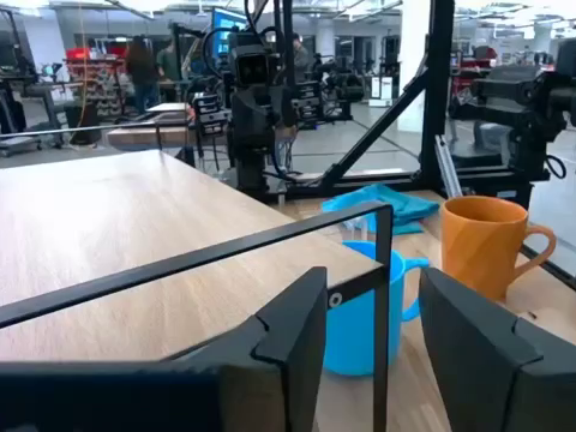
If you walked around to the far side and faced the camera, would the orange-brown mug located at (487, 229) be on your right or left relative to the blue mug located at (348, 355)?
Left
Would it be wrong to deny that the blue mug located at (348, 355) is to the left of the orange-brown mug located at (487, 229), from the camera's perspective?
Yes
